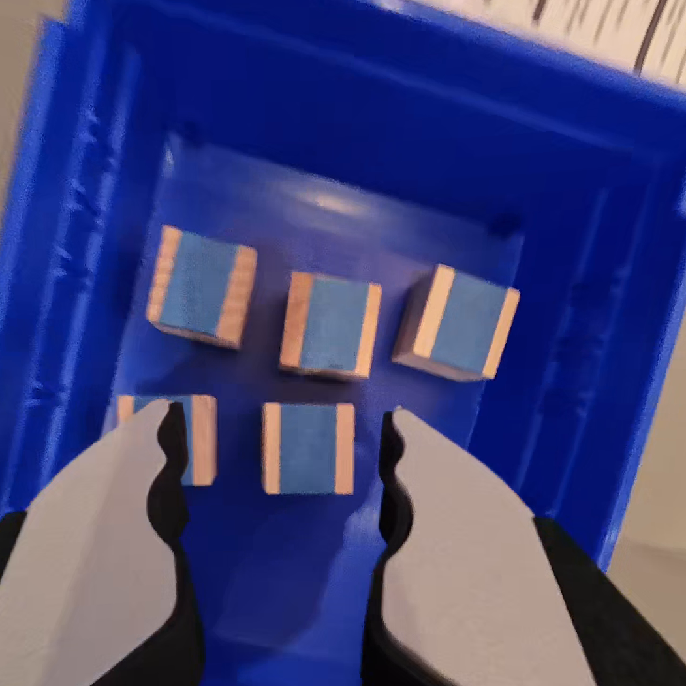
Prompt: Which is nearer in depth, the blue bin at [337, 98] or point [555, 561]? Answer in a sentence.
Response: Point [555, 561] is in front.

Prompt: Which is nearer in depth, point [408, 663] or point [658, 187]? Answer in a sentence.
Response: Point [408, 663] is in front.

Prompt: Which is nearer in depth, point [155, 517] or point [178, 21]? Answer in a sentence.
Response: Point [155, 517] is in front.

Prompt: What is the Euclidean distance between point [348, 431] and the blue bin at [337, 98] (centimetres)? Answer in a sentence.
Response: The distance is about 12.8 centimeters.

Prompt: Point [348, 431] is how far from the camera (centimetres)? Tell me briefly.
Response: About 22.5 centimeters.

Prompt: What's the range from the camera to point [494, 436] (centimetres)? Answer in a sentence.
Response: Point [494, 436] sits about 25.6 centimeters away.

